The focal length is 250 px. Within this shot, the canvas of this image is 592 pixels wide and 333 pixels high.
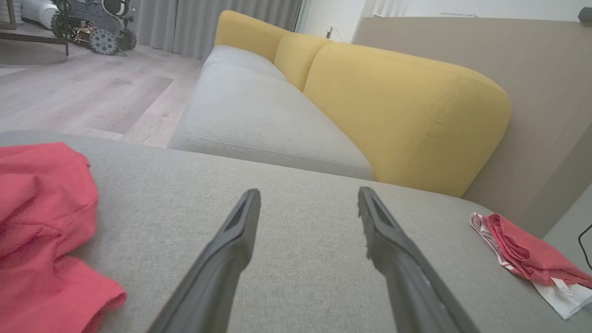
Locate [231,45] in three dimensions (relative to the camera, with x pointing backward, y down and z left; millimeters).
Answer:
(-2616, -1250, 660)

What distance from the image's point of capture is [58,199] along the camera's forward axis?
195 mm

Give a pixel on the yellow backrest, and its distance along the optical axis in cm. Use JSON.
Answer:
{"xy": [399, 117], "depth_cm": 75.9}

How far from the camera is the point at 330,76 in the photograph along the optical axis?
1302mm

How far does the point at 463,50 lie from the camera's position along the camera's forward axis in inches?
37.38

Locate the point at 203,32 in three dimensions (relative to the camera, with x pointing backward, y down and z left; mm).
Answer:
(-3214, -1696, 1178)

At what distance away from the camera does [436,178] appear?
0.737 metres

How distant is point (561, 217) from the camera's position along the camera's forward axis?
2.448 ft

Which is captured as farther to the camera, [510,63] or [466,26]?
[466,26]

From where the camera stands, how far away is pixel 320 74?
4.633 ft

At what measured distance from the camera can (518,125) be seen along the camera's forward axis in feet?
2.351

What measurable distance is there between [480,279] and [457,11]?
1.565m

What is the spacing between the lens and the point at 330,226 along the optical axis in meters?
0.331

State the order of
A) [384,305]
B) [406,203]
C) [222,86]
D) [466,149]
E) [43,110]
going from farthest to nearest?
[43,110], [222,86], [466,149], [406,203], [384,305]

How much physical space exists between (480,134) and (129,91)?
187.9cm

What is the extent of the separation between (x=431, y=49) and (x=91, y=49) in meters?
2.694

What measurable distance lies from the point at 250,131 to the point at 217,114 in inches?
4.30

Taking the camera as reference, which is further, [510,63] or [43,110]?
[43,110]
